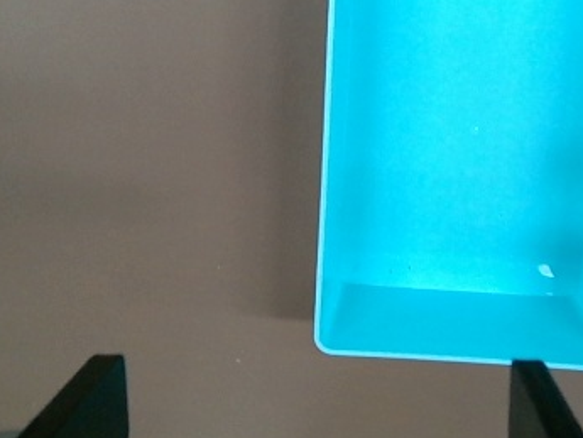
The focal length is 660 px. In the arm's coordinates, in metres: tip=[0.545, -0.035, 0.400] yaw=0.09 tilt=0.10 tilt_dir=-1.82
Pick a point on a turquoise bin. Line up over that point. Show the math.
Turquoise bin: pixel (504, 58)
Spot straight below the gripper: (365, 106)
Gap right in the picture ≈ 0.116 m
Gap up in the picture ≈ 0.040 m
Picture right, in the arm's axes = (cos(yaw), sin(yaw)) = (cos(0.09), sin(0.09)) = (0.996, 0.090)
Picture up, in the arm's axes = (-sin(yaw), cos(yaw)) = (-0.090, 0.996)
Move = gap right × picture right + gap up × picture up = 0.116 × (0.996, 0.090) + 0.040 × (-0.090, 0.996) = (0.112, 0.050) m
New position = tip + move = (0.545, -0.035) + (0.112, 0.050) = (0.657, 0.015) m
Distance to move = √(0.112² + 0.050²) = 0.123 m
Lined up already (within 0.02 m)? 0.123 ≥ 0.02, so no
